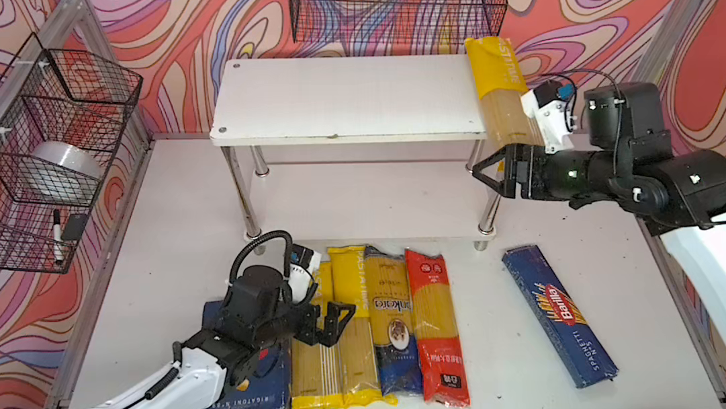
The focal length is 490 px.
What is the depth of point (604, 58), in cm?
113.1
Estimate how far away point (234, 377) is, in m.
0.62
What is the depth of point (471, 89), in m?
0.81
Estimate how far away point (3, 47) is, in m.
0.77
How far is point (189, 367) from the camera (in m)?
0.57
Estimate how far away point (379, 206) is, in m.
1.02
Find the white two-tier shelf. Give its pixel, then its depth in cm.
(415, 99), 80.2 cm
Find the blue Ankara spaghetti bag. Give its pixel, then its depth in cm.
(395, 307), 91.3 cm
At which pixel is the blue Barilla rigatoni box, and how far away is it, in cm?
(264, 393), 77.3 cm
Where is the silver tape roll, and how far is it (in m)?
(64, 159), 0.748 m
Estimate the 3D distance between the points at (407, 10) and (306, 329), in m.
0.68
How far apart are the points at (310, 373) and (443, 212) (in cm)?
39.8
